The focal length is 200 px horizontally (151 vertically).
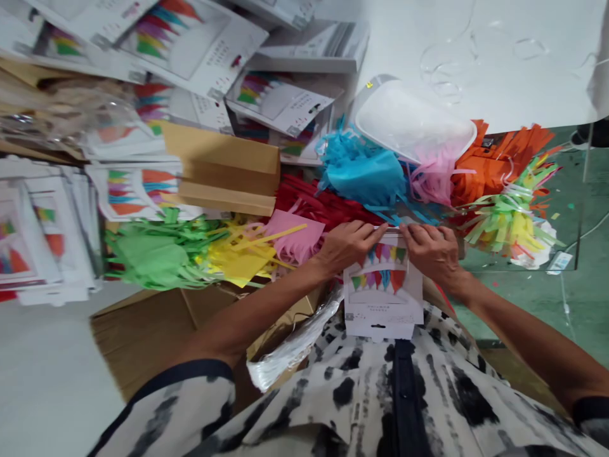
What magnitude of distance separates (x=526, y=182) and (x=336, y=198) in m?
0.335

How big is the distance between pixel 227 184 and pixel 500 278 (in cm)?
163.3

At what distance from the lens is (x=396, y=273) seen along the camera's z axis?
1.295ft

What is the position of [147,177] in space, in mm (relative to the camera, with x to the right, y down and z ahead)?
(-292, -131, 498)

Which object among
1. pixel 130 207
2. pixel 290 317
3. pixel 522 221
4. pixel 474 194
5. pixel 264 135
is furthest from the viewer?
pixel 290 317

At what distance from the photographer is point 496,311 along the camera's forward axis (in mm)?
221

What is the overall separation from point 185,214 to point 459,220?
563 mm

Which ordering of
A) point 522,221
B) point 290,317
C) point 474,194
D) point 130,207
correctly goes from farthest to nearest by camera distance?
point 290,317 → point 130,207 → point 474,194 → point 522,221

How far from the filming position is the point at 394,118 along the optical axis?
1.099 feet

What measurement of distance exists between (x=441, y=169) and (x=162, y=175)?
53.7 cm

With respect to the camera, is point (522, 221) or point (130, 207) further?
point (130, 207)

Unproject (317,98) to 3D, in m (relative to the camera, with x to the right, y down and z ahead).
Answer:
(0.024, -0.295, 0.352)

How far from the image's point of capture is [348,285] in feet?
1.405

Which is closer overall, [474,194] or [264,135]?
[474,194]

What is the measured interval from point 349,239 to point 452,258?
18.5 centimetres

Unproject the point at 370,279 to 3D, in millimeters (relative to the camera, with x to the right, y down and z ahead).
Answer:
(142, 146, 411)

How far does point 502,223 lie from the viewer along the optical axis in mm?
258

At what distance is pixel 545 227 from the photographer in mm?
281

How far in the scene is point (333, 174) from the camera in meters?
0.340

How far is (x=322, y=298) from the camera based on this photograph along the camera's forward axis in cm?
88.2

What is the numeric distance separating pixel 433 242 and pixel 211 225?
0.462 metres

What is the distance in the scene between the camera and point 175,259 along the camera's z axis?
50.5cm

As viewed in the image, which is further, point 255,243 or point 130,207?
point 130,207
